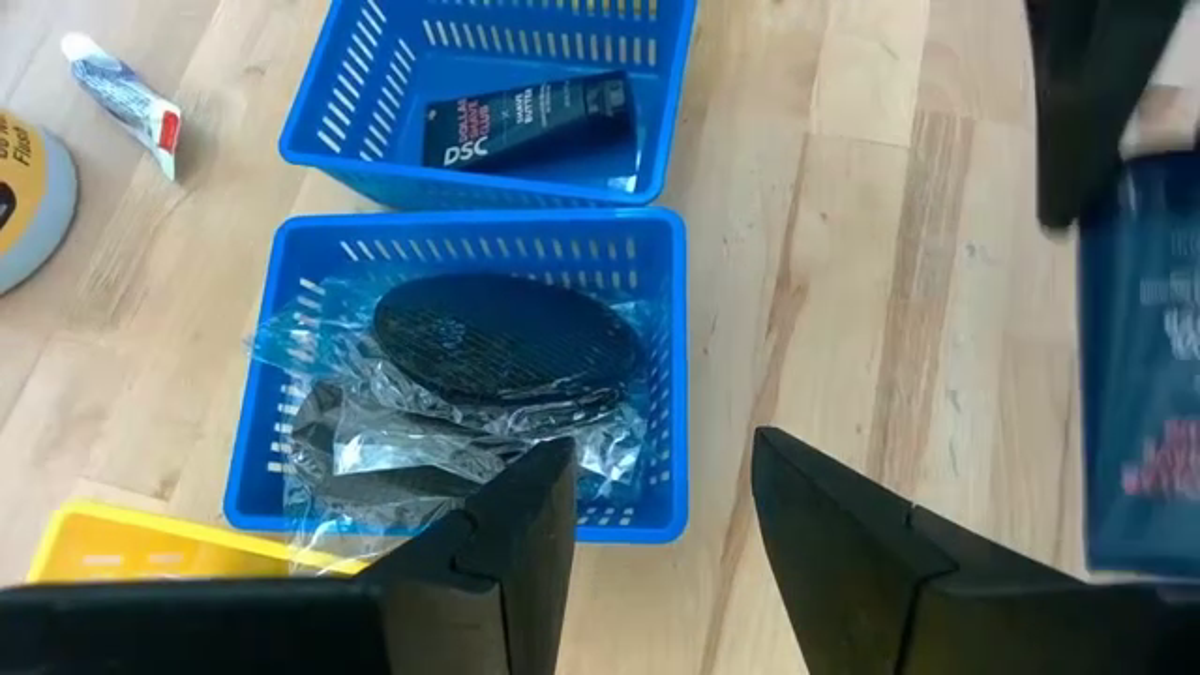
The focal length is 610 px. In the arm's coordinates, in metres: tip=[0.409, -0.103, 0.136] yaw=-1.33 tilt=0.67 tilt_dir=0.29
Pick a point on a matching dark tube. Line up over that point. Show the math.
Matching dark tube: at (525, 122)
Where the gripper would land: (648, 493)
Gap right in the image ≈ -0.052 m
Gap up in the image ≈ 0.163 m
Image right, in the arm's axes = (cos(yaw), sin(yaw)) = (cos(-1.33), sin(-1.33)) = (0.238, -0.971)
Image up, in the arm's axes = (-sin(yaw), cos(yaw)) = (0.971, 0.238)
Move = gap right × image right + gap up × image up = -0.052 × (0.238, -0.971) + 0.163 × (0.971, 0.238) = (0.146, 0.089) m
Target = tip + move = (0.409, -0.103) + (0.146, 0.089) = (0.555, -0.014) m
Length of the move = √(0.146² + 0.089²) = 0.171 m
Lined up before moving (within 0.02 m)? 0.171 ≥ 0.02, so no
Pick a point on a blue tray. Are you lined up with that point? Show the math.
Blue tray: at (645, 405)
Where the gripper would land: (648, 493)
Gap right in the image ≈ -0.001 m
Gap up in the image ≈ 0.029 m
Image right, in the arm's axes = (cos(yaw), sin(yaw)) = (cos(-1.33), sin(-1.33)) = (0.238, -0.971)
Image up, in the arm's axes = (-sin(yaw), cos(yaw)) = (0.971, 0.238)
Move = gap right × image right + gap up × image up = -0.001 × (0.238, -0.971) + 0.029 × (0.971, 0.238) = (0.028, 0.008) m
Target = tip + move = (0.409, -0.103) + (0.028, 0.008) = (0.437, -0.095) m
Length of the move = √(0.028² + 0.008²) = 0.029 m
Lined up (within 0.02 m)? 0.029 ≥ 0.02, so no
